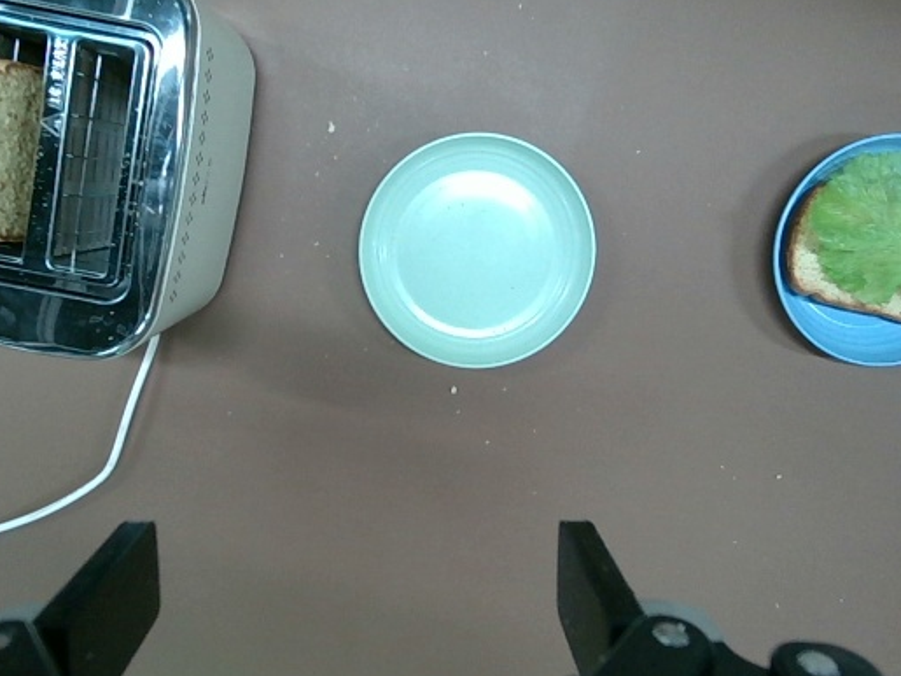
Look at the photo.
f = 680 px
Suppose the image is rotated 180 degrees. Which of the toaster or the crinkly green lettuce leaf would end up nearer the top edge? The crinkly green lettuce leaf
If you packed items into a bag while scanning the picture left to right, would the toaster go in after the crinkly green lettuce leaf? No
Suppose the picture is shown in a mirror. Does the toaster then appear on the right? Yes
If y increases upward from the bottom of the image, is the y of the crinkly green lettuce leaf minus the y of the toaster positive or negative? Negative
